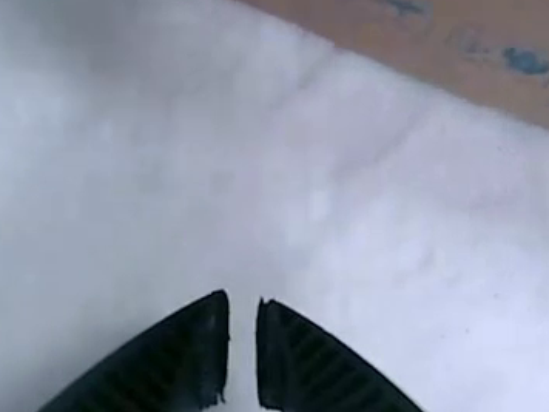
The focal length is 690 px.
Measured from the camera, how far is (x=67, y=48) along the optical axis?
0.16m

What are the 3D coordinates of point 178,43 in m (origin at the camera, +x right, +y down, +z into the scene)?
(-0.021, -0.036, 0.156)

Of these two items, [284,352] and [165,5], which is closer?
[284,352]

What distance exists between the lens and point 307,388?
111 mm

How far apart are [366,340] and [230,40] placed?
0.07m

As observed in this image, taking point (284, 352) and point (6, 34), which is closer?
point (284, 352)

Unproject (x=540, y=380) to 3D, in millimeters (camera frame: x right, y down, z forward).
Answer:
(54, 35, 140)

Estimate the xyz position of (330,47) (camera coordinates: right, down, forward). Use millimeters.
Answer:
(12, -35, 155)

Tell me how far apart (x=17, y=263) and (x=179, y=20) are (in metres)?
0.06

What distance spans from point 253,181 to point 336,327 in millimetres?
36

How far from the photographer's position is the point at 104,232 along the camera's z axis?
0.488ft

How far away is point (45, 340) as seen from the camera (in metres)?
0.14

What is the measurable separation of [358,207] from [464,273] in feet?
0.09

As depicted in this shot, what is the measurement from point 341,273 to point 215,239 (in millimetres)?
28

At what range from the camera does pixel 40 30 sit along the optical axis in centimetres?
15.7

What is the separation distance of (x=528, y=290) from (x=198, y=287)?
0.225ft

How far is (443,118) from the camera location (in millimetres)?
151

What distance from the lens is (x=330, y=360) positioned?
0.385 feet

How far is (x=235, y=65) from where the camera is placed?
6.07 inches

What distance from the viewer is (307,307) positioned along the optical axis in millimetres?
146
